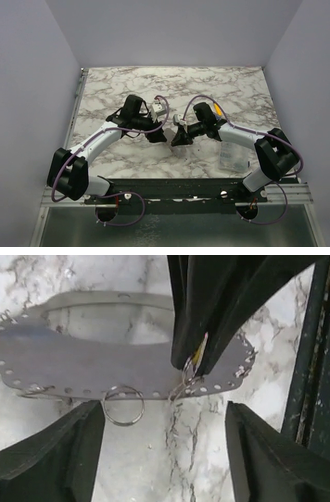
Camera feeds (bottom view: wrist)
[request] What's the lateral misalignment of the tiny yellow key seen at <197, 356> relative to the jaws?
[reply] Right: 1.5 centimeters
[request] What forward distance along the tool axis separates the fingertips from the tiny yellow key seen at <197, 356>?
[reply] 4.2 centimeters
